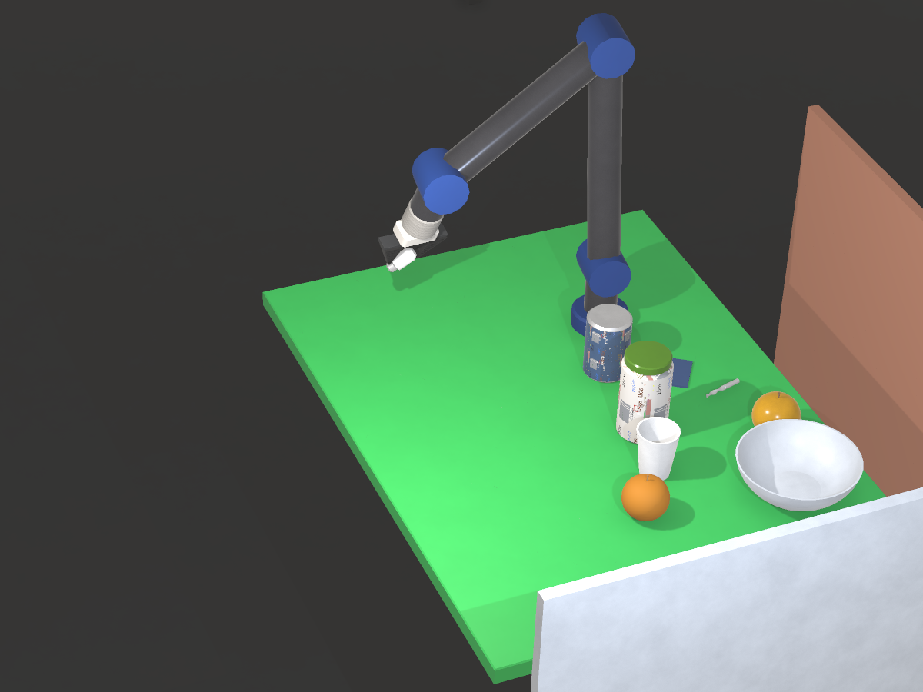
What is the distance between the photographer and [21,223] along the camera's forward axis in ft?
18.69

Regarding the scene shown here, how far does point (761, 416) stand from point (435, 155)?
25.72 inches

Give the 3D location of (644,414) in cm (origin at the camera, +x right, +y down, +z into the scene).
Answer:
(28.4, 10.6, 390.1)

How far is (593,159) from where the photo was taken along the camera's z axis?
156.40 inches

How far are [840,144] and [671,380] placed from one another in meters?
0.76

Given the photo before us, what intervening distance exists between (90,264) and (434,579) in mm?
2103

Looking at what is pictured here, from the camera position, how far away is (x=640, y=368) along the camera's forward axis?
3.86 metres

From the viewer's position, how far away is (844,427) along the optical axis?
15.237 feet

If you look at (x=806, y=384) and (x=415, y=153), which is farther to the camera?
(x=415, y=153)

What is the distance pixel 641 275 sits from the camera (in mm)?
4313

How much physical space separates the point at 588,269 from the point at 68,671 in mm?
1252

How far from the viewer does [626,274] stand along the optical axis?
409.6cm

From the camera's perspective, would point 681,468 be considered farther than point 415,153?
No

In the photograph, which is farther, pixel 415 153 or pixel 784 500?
pixel 415 153

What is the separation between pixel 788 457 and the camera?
12.829 ft

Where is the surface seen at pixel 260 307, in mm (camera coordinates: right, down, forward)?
(-437, -83, 5467)

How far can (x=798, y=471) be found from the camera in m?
3.90
